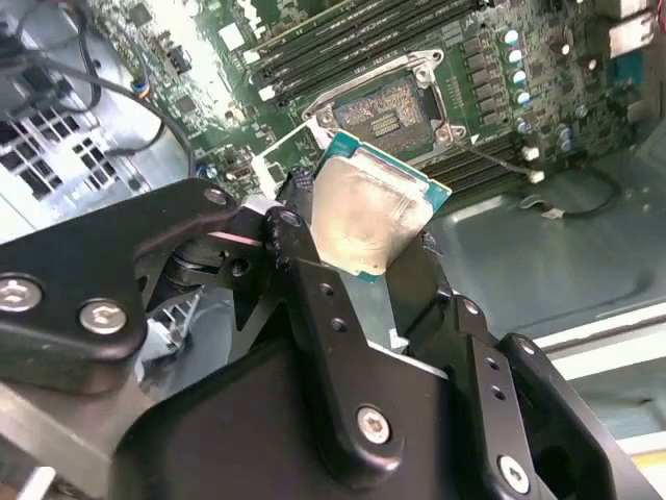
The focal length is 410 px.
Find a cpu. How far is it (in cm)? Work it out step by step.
Position in the image: (369, 208)
Endpoints: (313, 182), (411, 239)
Size in the image = √((411 - 313)² + (239 - 182)²) = 113 px
Real size ≈ 4.2 cm
Depth = focal length · real size / size in the image = 410 · 4.2 / 113 = 15.2 cm
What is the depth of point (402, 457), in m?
0.067
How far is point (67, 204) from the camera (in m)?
0.268
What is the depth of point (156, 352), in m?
0.318
